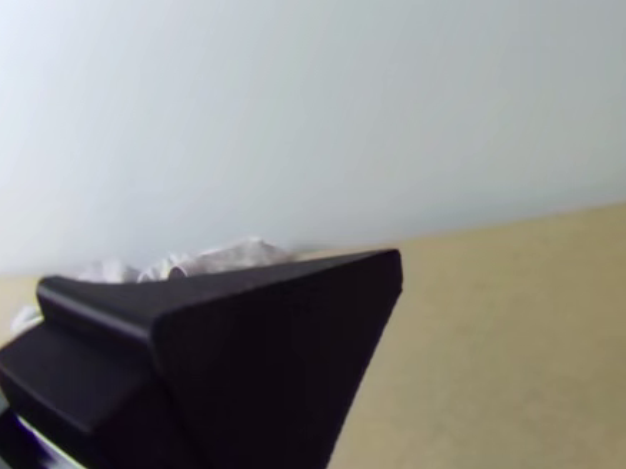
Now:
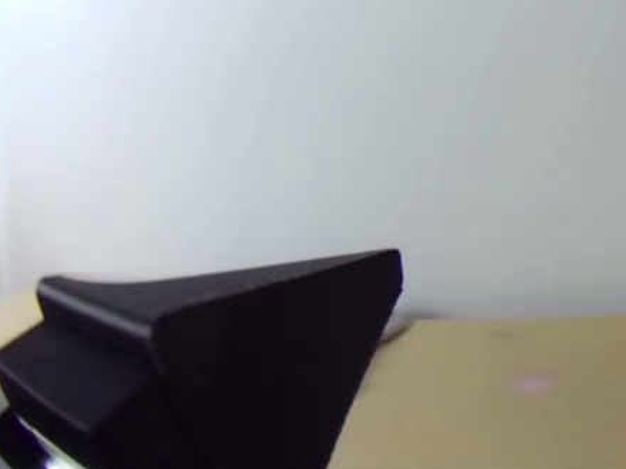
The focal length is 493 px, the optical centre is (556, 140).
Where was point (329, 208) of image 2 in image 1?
[204, 150]
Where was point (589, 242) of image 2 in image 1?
[463, 152]
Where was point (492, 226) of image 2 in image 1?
[363, 146]
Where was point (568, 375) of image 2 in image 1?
[448, 283]
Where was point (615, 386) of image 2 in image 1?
[498, 288]
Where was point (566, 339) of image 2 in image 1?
[447, 251]
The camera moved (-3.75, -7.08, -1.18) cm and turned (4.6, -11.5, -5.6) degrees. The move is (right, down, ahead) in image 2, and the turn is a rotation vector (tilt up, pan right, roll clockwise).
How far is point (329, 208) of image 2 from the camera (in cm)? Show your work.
Match in image 1: (204, 150)
Lens distortion: too large to triangulate
Depth ≈ 58.7 cm
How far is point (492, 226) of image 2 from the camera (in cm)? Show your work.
Match in image 1: (363, 146)
Lens distortion: too large to triangulate
Depth ≈ 59.9 cm
